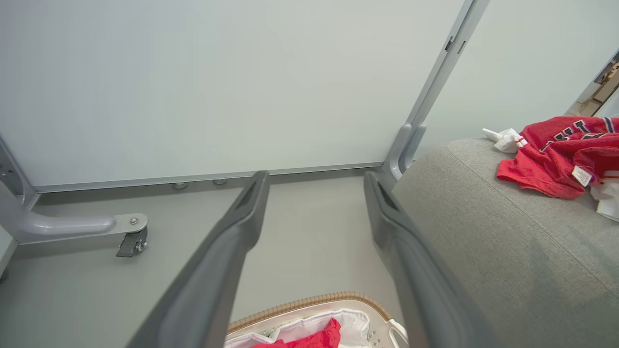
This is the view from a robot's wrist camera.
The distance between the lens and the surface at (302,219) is 656 mm.
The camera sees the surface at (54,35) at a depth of 331 mm.
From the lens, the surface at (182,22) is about 387 mm away.
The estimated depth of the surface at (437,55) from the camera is 632 mm.
